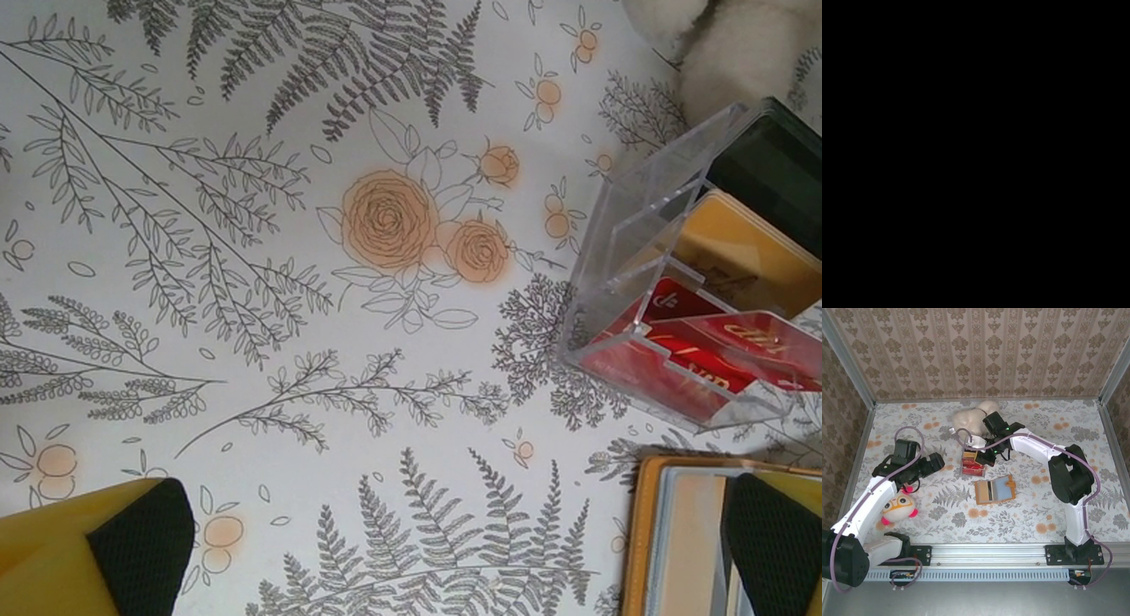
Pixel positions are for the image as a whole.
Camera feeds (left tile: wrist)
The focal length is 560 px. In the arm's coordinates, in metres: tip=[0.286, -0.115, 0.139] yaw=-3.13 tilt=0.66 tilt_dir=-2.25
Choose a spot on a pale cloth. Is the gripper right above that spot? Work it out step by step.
Pale cloth: at (203, 171)
Where the gripper would land: (309, 406)
Error right in the picture ≈ -0.037 m
Error up in the picture ≈ 0.085 m
Picture right, in the arm's axes = (cos(yaw), sin(yaw)) = (cos(-3.13), sin(-3.13)) = (-1.000, -0.012)
Picture up, in the arm's axes = (-sin(yaw), cos(yaw)) = (0.012, -1.000)
Move = error right * picture right + error up * picture up = -0.037 * (-1.000, -0.012) + 0.085 * (0.012, -1.000) = (0.038, -0.085) m
New position = tip + move = (0.286, -0.115) + (0.038, -0.085) = (0.324, -0.200) m
Length of the move = sqrt(0.038^2 + (-0.085)^2) = 0.093 m
Lined up (within 0.02 m)? 0.093 >= 0.02, so no
